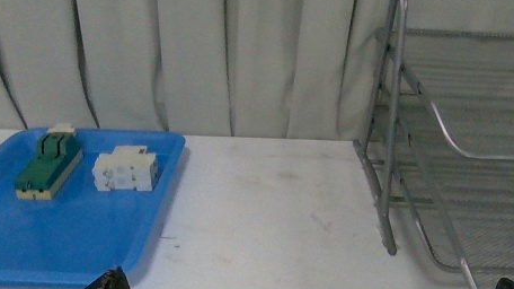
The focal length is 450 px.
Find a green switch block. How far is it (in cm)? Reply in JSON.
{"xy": [49, 164], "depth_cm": 60.6}
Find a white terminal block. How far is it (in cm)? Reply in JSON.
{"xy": [125, 171], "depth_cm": 59.3}
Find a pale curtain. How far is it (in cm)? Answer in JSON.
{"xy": [184, 16], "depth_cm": 62.1}
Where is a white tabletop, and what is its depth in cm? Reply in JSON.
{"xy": [263, 241], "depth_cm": 52.0}
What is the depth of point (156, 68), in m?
0.676
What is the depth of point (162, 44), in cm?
64.5
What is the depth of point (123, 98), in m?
0.700
